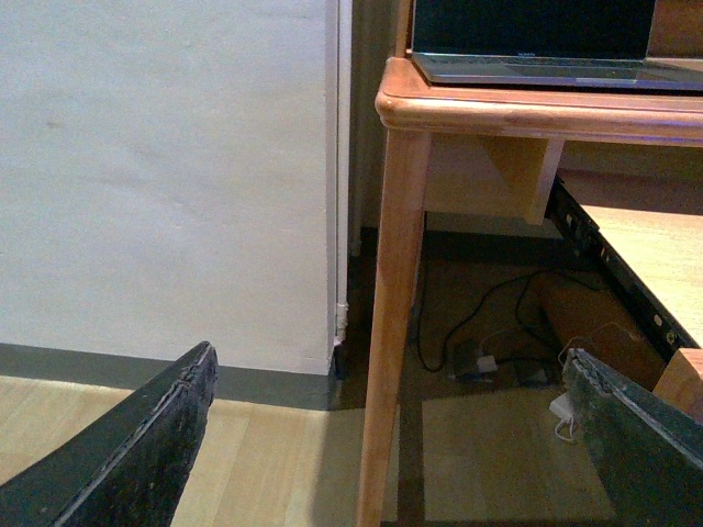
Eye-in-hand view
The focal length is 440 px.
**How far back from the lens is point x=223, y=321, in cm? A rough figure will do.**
87 centimetres

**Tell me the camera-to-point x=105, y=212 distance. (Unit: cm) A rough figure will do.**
76 centimetres

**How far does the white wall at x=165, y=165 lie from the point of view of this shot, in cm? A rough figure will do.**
71 centimetres

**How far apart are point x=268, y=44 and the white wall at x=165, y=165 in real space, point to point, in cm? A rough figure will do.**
26 centimetres

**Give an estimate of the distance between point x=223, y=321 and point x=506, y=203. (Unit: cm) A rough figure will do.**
63 centimetres

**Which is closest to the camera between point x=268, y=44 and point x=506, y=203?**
point x=506, y=203

